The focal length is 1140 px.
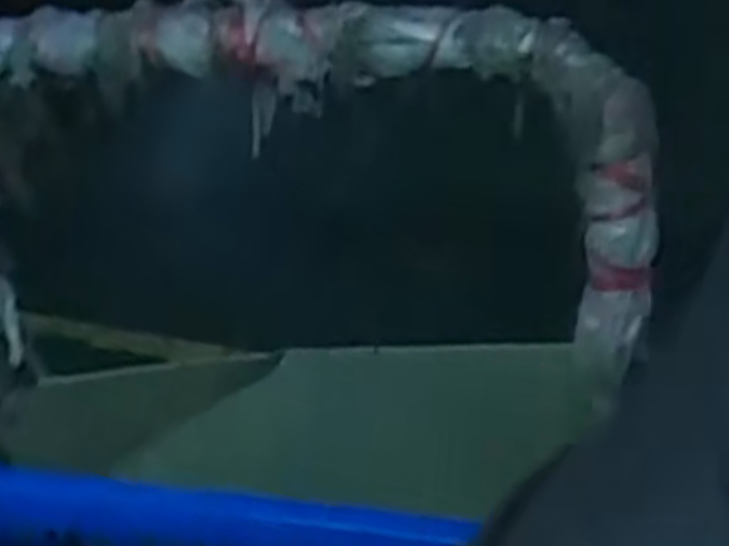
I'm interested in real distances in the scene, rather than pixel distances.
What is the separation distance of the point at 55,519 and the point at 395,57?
403mm

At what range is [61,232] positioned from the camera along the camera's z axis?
1.091 meters

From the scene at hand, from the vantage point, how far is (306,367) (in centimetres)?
90.1

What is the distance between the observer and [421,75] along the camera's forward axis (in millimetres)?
669

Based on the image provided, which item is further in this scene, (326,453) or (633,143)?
(326,453)

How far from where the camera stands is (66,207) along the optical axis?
1.033 m

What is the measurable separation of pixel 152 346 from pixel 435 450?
3.620 feet

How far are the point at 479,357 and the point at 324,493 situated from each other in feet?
0.711

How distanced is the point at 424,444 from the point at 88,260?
16.78 inches

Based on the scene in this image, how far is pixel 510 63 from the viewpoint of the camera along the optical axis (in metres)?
0.650

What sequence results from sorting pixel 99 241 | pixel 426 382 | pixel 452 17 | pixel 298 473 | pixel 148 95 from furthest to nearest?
pixel 99 241, pixel 298 473, pixel 426 382, pixel 148 95, pixel 452 17

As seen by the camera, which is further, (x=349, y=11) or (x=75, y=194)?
(x=75, y=194)

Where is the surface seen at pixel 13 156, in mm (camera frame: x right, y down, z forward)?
(-248, -83, 816)

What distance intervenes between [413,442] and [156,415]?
216 millimetres

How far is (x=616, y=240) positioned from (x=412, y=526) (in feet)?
0.730

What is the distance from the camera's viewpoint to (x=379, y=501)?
38.05 inches

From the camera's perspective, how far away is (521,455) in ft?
2.968

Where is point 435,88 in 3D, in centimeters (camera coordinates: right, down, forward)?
(4.2, -11.0, 67.6)

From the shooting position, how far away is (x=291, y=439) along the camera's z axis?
0.951 metres

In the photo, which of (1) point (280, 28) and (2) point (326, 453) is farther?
(2) point (326, 453)

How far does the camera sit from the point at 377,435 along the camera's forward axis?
3.050 ft

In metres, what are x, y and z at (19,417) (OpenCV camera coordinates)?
(-0.274, 0.115, 0.920)

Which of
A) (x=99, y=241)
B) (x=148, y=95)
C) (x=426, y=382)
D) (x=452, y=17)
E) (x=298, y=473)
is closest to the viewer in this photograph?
(x=452, y=17)
